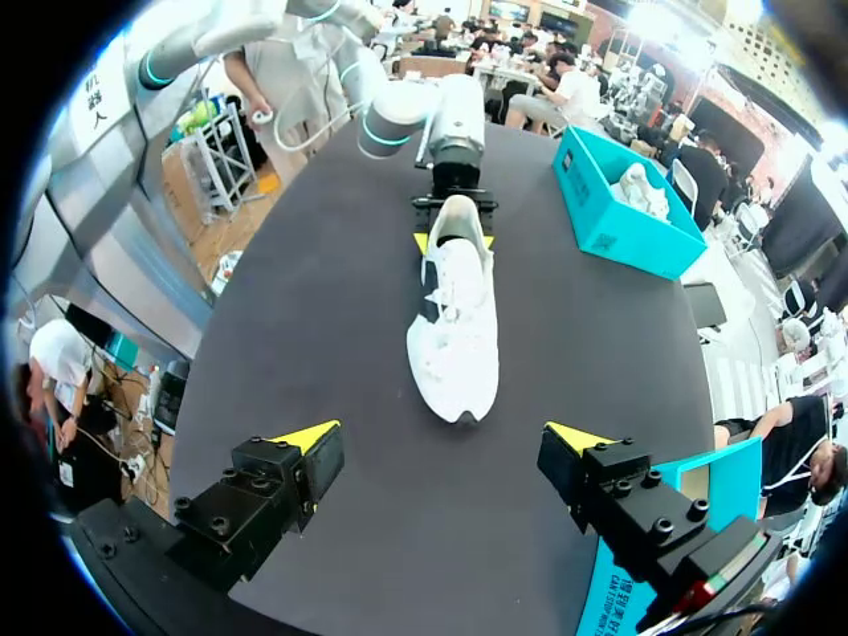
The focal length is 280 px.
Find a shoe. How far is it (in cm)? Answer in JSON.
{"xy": [452, 337], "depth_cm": 30.3}
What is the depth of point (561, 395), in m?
0.36
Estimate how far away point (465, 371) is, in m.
0.29
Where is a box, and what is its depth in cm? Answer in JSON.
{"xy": [611, 231], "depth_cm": 43.0}
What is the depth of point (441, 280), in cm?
31.5
